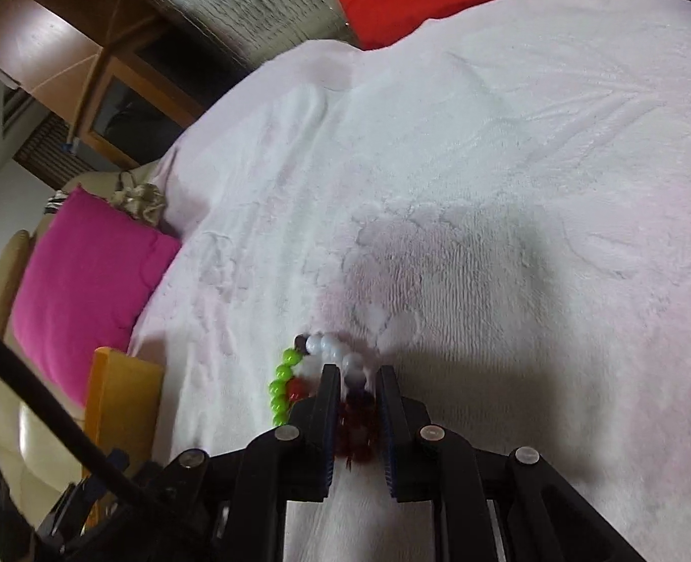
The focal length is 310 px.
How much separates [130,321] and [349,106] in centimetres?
45.8

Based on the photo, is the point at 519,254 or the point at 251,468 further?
the point at 519,254

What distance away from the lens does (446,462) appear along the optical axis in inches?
2.47

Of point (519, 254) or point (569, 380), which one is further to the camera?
point (519, 254)

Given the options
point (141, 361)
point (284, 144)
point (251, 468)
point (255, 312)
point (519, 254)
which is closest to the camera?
point (251, 468)

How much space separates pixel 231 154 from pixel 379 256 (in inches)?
14.65

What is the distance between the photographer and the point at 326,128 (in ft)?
0.963

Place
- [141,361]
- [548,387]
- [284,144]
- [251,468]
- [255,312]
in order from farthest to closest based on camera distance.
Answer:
1. [284,144]
2. [141,361]
3. [255,312]
4. [548,387]
5. [251,468]

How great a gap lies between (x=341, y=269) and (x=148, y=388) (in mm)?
231

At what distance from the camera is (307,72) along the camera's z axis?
0.346 meters

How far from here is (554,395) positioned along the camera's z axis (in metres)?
0.080

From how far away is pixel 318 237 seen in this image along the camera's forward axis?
197 mm

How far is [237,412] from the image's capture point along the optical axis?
0.585 feet

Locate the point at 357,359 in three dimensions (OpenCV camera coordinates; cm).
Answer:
(0.5, 3.4, 13.1)

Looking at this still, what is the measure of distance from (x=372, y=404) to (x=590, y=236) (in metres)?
0.109

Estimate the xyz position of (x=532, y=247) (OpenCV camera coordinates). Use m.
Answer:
(0.072, -0.014, 0.105)

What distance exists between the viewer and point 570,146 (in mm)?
110

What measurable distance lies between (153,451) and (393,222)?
0.958 ft

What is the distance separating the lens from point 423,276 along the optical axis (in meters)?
0.131

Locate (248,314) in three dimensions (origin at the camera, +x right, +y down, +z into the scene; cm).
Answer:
(-6.9, 2.3, 21.1)

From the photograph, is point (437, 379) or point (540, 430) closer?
point (540, 430)

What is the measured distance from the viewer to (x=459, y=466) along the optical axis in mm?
61

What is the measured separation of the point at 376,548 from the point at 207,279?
258 mm
